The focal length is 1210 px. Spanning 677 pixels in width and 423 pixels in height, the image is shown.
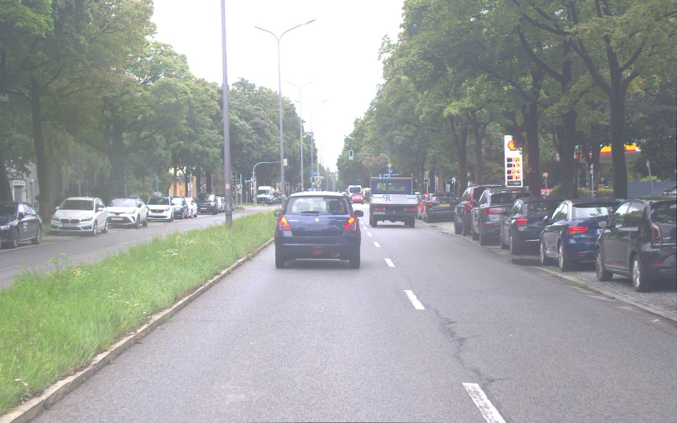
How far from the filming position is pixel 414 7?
145ft

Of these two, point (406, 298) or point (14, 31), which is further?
point (14, 31)

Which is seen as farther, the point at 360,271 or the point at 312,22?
the point at 312,22

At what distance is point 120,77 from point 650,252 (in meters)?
42.4

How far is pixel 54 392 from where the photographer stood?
27.9ft

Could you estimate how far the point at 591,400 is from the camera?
9.04 meters

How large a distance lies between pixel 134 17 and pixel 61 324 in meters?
39.9

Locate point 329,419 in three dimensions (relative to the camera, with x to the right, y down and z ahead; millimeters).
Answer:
(-48, 1425, 8169)

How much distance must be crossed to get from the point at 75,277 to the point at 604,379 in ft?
24.6

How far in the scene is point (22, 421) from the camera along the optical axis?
7.51 metres

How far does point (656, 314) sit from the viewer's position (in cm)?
1570

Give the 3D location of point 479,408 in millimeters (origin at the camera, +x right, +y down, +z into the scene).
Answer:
(1028, 1440, 8696)

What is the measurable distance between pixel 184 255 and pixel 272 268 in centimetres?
580

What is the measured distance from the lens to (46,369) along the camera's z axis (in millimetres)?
8646

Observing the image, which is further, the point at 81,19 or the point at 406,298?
the point at 81,19

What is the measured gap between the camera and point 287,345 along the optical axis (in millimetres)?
12064

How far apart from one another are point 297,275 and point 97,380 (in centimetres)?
1234

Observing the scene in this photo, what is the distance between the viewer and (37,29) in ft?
142

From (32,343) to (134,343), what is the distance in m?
2.46

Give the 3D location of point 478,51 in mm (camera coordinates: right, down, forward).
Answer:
(4466, -4855, 37853)

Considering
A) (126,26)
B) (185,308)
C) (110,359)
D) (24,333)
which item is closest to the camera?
(24,333)

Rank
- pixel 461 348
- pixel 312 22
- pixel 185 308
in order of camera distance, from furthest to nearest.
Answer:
pixel 312 22, pixel 185 308, pixel 461 348

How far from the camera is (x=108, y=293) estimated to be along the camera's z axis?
13985 mm
